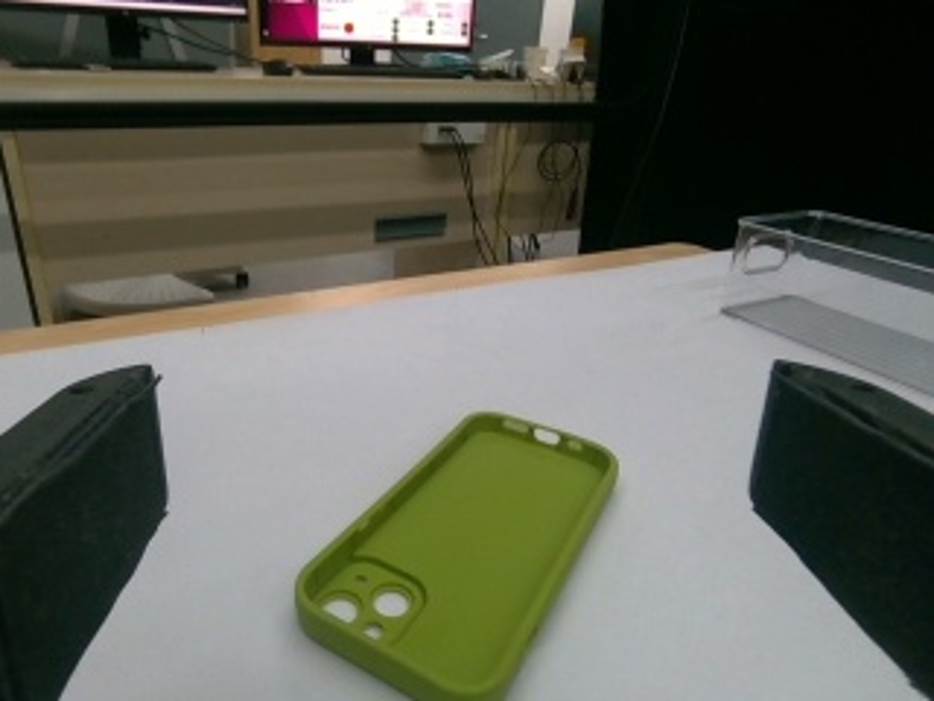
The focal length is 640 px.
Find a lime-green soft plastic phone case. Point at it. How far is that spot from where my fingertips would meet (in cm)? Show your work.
Where the fingertips would meet: at (442, 392), depth ≈ 11.4 cm
Lime-green soft plastic phone case: at (424, 594), depth ≈ 22.5 cm
Ahead = object depth - fingertip depth = 22.5 - 11.4 = 11.1 cm
Right of the fingertips ≈ 0.3 cm
Down from the fingertips ≈ 7.9 cm
Distance = sqrt(ahead^2 + right^2 + down^2) = sqrt(11.1^2 + 0.3^2 + 7.9^2) = 13.6 cm
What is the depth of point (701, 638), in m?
0.21
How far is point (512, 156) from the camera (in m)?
1.72
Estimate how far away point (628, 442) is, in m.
0.32
